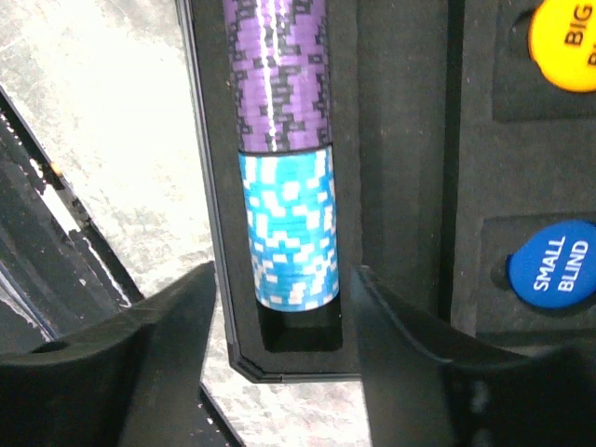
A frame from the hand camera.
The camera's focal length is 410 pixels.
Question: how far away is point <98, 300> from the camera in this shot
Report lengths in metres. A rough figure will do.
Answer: From the lens, point <98, 300> is about 0.26 m away.

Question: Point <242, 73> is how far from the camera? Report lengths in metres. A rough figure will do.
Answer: Looking through the camera, point <242, 73> is about 0.15 m away.

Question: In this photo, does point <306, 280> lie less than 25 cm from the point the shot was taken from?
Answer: Yes.

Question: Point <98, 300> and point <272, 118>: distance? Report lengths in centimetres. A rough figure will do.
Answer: distance from point <98, 300> to point <272, 118> is roughly 18 cm

